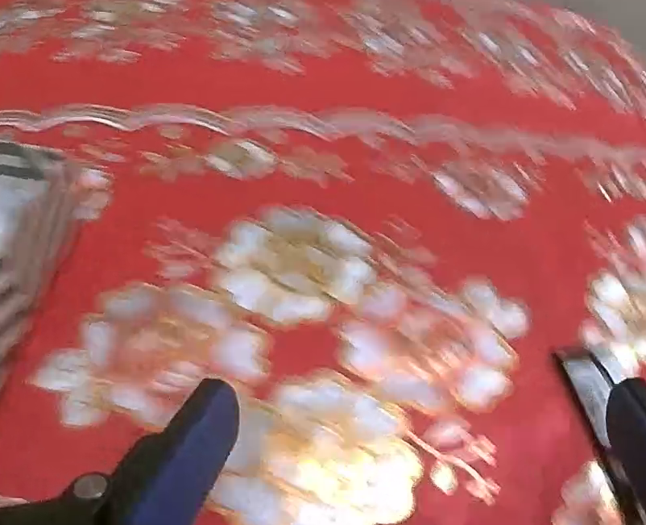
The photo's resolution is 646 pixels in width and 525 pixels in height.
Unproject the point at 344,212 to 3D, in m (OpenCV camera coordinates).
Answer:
(0.009, -0.021, 0.209)

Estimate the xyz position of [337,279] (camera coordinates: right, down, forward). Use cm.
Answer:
(0.5, 0.6, 18.5)

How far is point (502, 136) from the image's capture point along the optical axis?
27.4 cm

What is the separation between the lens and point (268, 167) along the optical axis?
8.69 inches

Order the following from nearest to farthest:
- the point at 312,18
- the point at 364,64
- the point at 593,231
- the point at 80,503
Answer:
the point at 80,503 → the point at 593,231 → the point at 364,64 → the point at 312,18

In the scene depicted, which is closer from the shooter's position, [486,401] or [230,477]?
[230,477]

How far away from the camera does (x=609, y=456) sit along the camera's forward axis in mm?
147

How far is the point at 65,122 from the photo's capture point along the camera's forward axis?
222mm

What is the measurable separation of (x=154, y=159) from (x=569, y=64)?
14.51 inches

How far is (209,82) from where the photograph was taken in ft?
0.858

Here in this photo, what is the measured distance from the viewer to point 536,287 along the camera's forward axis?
0.646 feet

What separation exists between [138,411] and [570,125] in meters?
0.312

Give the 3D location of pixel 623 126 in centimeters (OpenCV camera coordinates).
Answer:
(22.9, -10.7, 32.1)

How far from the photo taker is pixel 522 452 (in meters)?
0.147

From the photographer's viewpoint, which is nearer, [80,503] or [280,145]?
[80,503]

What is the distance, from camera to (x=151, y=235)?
18.5cm

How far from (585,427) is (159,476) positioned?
146 mm

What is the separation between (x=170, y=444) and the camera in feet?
0.300

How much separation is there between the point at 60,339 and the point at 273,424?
7.7cm

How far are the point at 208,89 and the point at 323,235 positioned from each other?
0.395 feet

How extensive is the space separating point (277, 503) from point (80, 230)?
12.6 centimetres

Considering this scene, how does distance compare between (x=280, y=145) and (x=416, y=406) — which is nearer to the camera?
(x=416, y=406)

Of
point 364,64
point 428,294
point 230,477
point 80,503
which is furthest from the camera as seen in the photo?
point 364,64
